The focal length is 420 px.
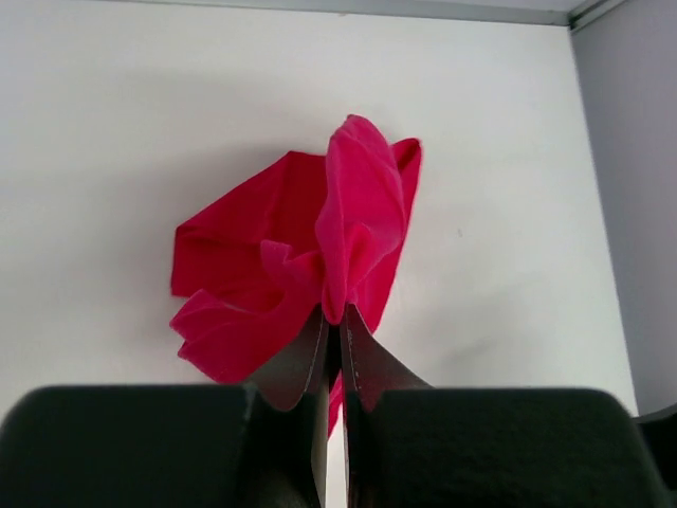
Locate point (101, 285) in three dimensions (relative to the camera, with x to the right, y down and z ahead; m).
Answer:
(-0.221, 0.023, 0.380)

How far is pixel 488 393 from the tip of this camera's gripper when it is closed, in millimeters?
117

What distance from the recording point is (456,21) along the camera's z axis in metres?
0.554

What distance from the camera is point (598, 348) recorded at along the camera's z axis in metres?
0.627

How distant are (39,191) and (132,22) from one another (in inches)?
7.34

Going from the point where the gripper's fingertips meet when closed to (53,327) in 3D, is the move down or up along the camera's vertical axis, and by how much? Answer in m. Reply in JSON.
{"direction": "down", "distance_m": 0.042}

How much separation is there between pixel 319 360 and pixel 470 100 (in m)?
0.551

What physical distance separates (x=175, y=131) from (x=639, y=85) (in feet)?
2.304

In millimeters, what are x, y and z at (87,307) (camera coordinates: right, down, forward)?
(-231, 43, 374)

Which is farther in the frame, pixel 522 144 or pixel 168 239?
pixel 522 144

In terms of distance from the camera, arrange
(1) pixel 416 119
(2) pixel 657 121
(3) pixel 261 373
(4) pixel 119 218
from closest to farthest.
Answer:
(3) pixel 261 373
(4) pixel 119 218
(1) pixel 416 119
(2) pixel 657 121

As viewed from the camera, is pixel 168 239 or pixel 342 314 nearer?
pixel 342 314

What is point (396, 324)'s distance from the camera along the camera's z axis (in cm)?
49.2

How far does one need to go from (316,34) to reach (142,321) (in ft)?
1.203

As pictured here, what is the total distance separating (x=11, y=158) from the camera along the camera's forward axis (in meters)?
0.358

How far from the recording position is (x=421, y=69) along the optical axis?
52.8 cm

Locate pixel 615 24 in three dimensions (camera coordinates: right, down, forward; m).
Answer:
(0.445, -0.383, 0.667)

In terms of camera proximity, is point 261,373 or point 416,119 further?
point 416,119

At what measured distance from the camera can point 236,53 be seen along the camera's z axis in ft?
1.443

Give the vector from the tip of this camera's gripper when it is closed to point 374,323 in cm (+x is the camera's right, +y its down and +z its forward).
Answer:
(4.1, 5.5, 33.2)

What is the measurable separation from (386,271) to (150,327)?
0.258m

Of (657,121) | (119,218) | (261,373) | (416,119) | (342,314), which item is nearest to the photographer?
(261,373)

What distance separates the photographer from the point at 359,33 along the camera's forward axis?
0.497 metres

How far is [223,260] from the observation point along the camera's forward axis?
0.420 meters

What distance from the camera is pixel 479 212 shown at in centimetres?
55.1

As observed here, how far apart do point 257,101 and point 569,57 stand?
50.3 centimetres

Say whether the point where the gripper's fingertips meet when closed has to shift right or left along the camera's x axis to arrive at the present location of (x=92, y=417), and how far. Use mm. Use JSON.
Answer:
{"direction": "left", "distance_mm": 18}
